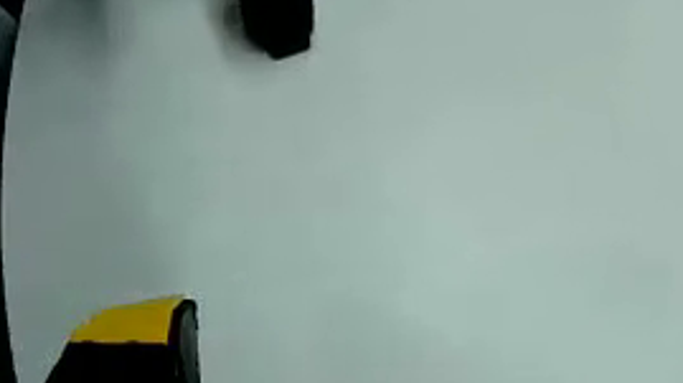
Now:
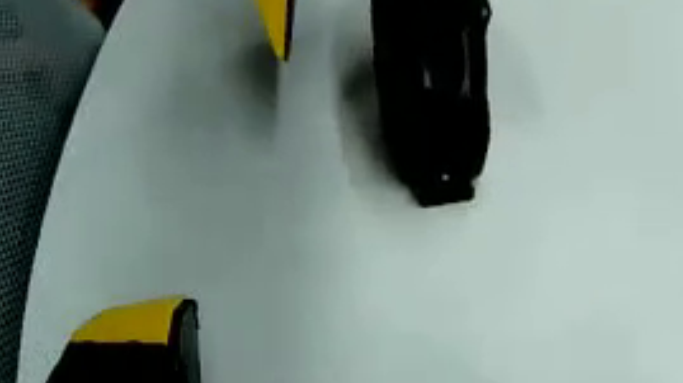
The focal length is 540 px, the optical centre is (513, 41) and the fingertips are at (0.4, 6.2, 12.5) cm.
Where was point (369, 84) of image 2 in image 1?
[236, 8]
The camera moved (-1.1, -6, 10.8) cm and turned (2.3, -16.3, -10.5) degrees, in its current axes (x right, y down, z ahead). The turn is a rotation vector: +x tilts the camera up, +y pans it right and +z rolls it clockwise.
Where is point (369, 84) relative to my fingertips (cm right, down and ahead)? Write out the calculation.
Same point in image 1: (236, 8)
Lens distortion: too large to triangulate
Depth ≈ 25.8 cm
Right of the camera ≈ -7.1 cm
Down from the camera ≈ 2.2 cm
From the fingertips = (right, down, depth) − fingertips = (-7.1, 2.2, 25.8) − (0.4, 6.2, 12.5) = (-7.5, -4.0, 13.3) cm
Would the fingertips close on that exact spot? no
